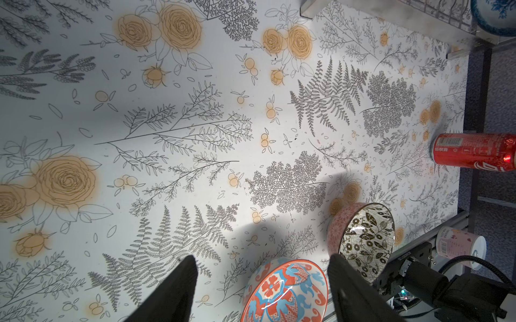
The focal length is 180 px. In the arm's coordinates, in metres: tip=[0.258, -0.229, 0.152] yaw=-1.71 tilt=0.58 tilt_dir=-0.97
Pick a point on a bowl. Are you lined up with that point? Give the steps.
Bowl: at (285, 293)
Going straight down, the gripper lands at: (210, 195)
Error right in the picture ≈ 0.100 m
Error up in the picture ≈ -0.146 m
Picture right, in the arm's axes = (cos(yaw), sin(yaw)) = (cos(-1.71), sin(-1.71)) = (-0.139, -0.990)
Picture up, in the arm's axes = (-sin(yaw), cos(yaw)) = (0.990, -0.139)
Move = error right × picture right + error up × picture up = 0.100 × (-0.139, -0.990) + (-0.146) × (0.990, -0.139) = (-0.158, -0.079) m
Target = tip + move = (0.258, -0.229) + (-0.158, -0.079) = (0.100, -0.308) m
Distance to move = √((-0.158)² + (-0.079)²) = 0.177 m
Lined up (within 0.02 m)? 0.177 ≥ 0.02, so no
